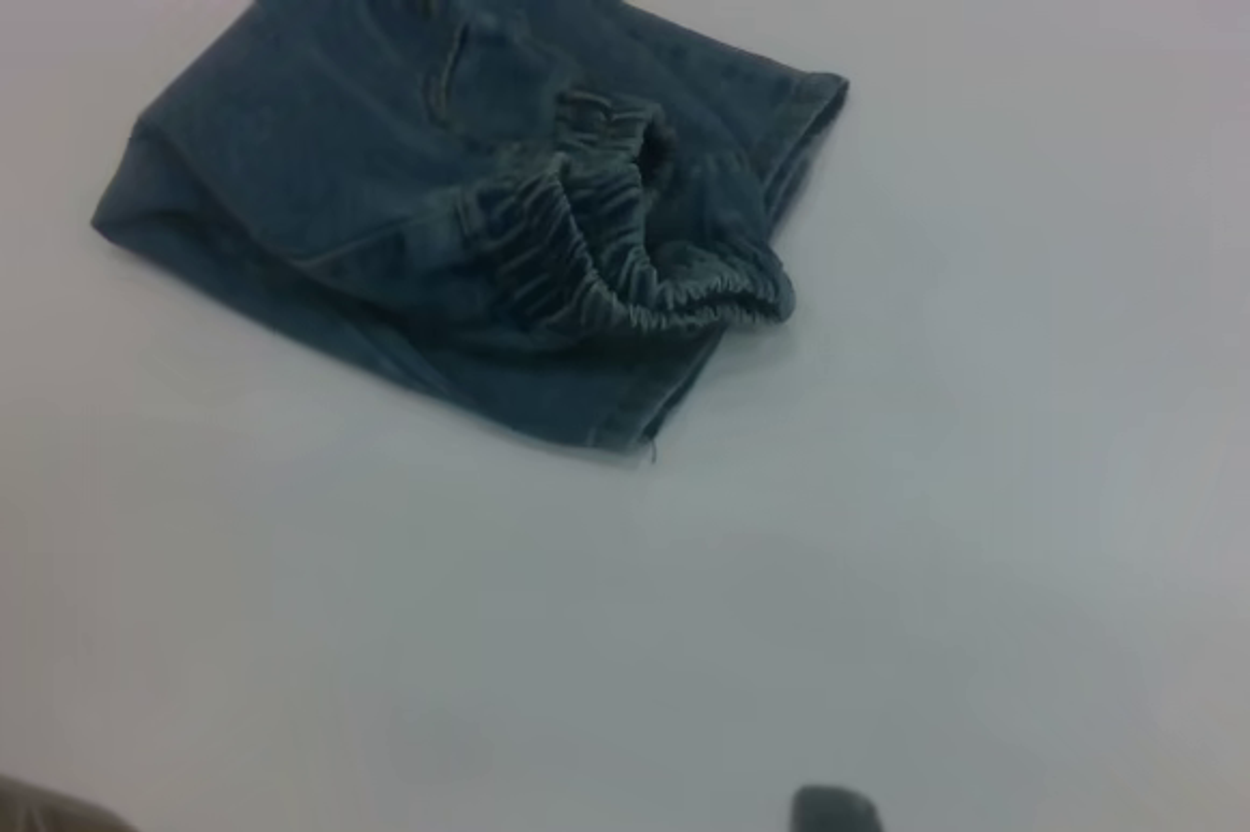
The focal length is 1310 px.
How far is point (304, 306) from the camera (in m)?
0.54
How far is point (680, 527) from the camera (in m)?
0.49
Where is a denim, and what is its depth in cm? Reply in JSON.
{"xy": [508, 205], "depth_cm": 48.4}
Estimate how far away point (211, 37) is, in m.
0.65
